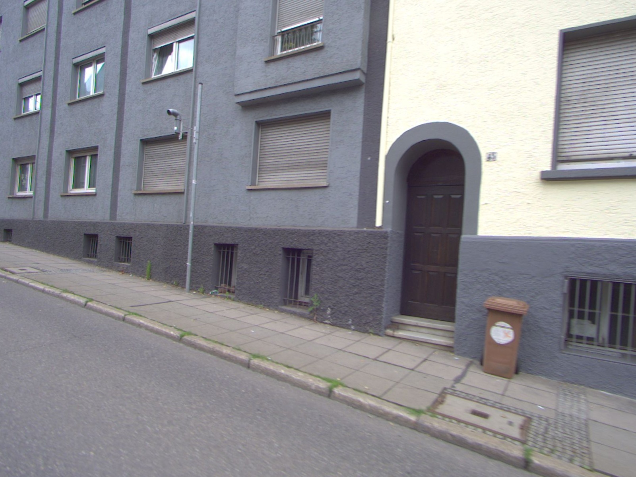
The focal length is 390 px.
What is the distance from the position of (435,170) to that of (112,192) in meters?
8.27

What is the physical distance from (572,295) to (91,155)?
12086 millimetres

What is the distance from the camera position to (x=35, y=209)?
41.7ft

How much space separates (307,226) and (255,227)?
4.05 ft

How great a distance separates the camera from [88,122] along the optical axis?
11290mm

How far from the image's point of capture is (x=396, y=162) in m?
6.19

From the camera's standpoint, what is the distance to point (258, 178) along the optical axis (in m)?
7.91

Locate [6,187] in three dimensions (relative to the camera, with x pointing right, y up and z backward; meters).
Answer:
(-10.89, 1.69, -13.98)

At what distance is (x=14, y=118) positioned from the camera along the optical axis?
45.6 feet

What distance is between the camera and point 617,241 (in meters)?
4.64

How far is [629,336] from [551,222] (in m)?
1.78

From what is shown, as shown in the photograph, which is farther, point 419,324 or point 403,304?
point 403,304

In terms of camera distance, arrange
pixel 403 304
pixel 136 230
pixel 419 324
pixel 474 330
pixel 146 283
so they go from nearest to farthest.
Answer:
1. pixel 474 330
2. pixel 419 324
3. pixel 403 304
4. pixel 146 283
5. pixel 136 230

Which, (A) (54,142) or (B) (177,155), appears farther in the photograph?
(A) (54,142)

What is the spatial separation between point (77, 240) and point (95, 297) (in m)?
4.98

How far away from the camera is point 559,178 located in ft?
16.1

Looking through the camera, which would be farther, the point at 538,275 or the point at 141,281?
the point at 141,281

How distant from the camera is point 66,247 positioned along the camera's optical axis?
11394 mm

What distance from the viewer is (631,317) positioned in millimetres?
4932

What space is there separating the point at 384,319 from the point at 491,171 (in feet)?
8.54

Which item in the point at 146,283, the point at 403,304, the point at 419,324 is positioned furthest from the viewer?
the point at 146,283

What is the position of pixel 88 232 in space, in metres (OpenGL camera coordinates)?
(-6.22, 0.15, -10.79)

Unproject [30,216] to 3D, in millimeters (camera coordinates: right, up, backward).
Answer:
(-9294, 677, -12896)
